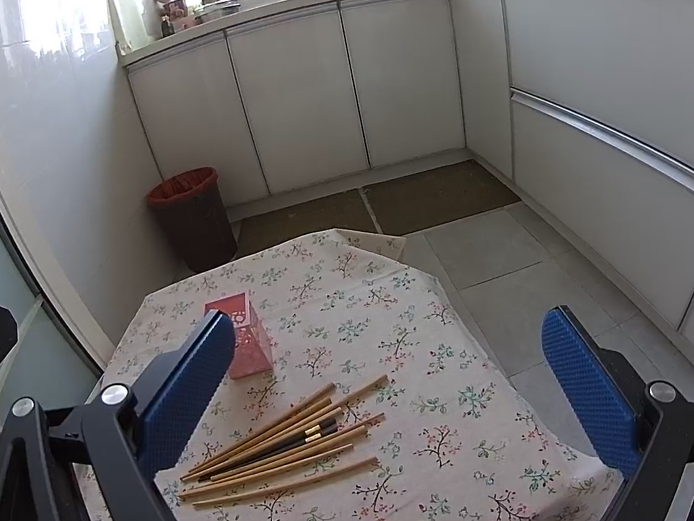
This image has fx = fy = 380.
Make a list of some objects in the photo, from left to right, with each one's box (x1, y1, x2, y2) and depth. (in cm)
- dark red trash can: [147, 167, 237, 272], 108.1 cm
- wooden chopstick: [186, 374, 388, 479], 41.0 cm
- pink box: [205, 290, 273, 379], 48.4 cm
- wooden chopstick: [211, 413, 385, 481], 40.2 cm
- brown floor mat: [237, 190, 376, 257], 142.0 cm
- brown floor mat: [365, 160, 519, 235], 139.1 cm

